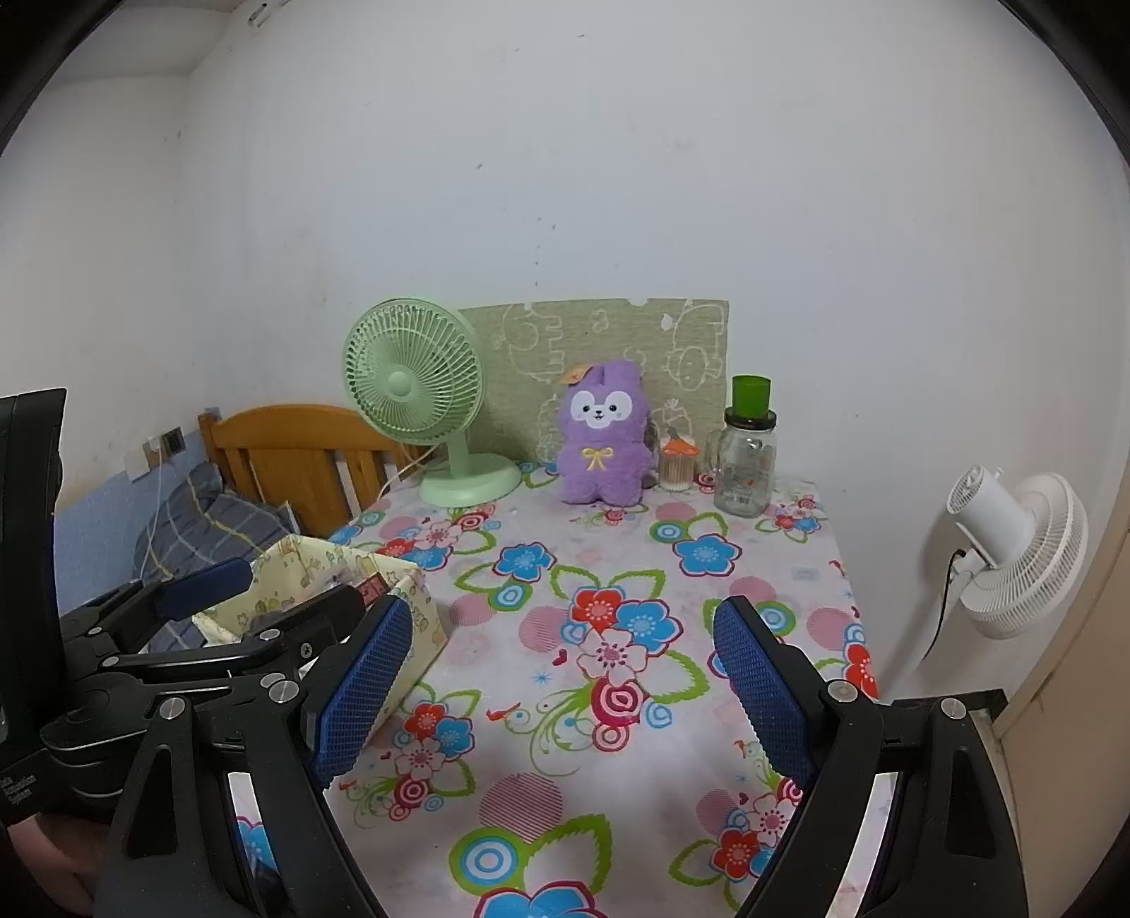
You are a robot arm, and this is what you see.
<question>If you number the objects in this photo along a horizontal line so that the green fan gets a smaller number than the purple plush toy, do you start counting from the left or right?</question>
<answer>Left</answer>
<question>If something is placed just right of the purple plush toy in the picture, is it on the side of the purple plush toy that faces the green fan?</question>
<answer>No</answer>
